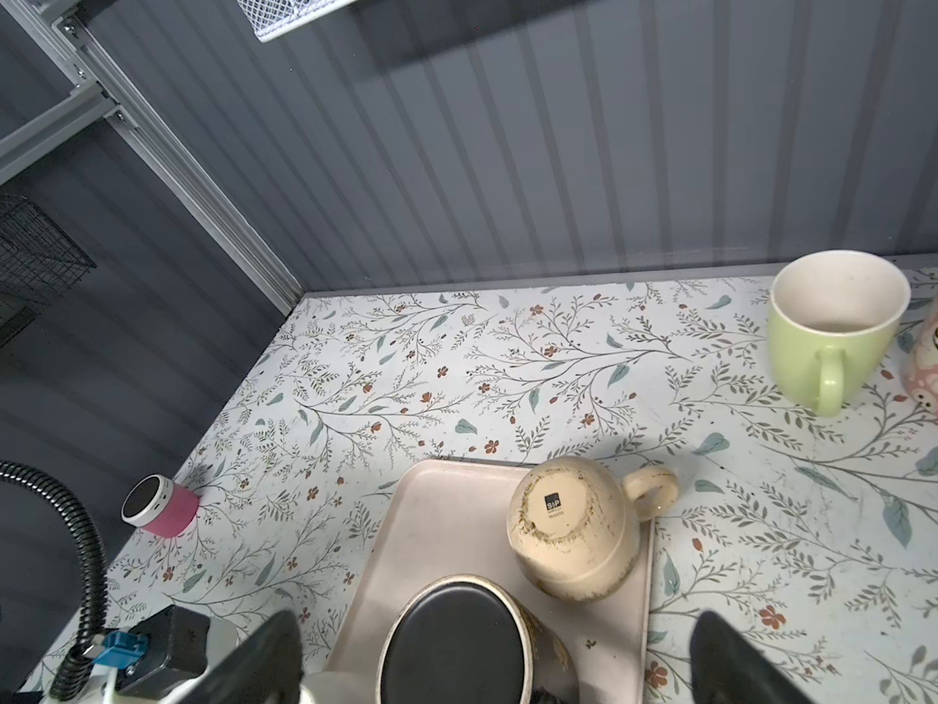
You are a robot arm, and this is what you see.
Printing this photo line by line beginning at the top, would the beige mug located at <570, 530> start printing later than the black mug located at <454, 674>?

No.

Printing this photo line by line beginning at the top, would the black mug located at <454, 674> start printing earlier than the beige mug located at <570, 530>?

No.

